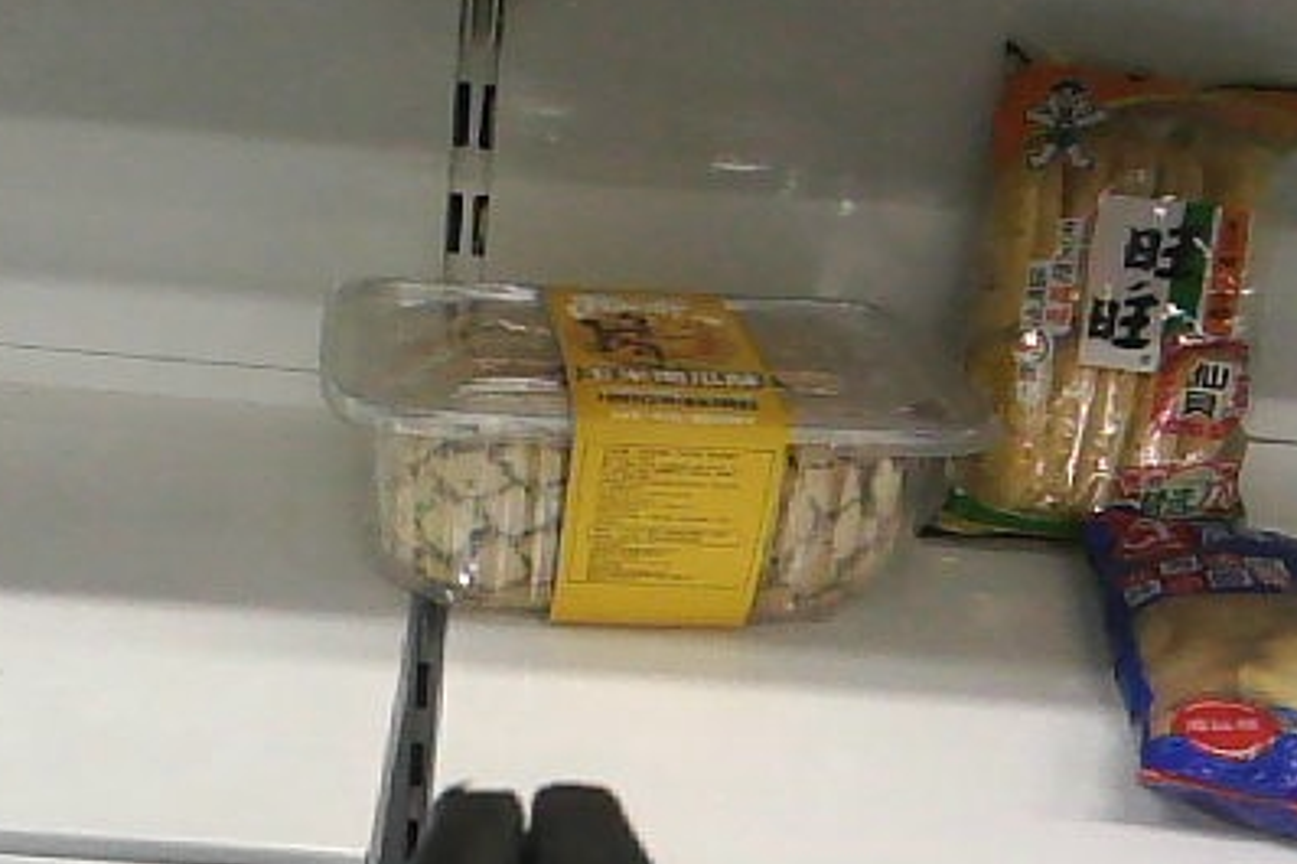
Operator: Teleop here, how wide is the yellow label so I can set the jaws?
(a) 134 mm (b) 73 mm
Robot: (b)
Operator: Depth to the yellow label, please.
(a) 295 mm (b) 545 mm (c) 160 mm (d) 87 mm
Robot: (b)
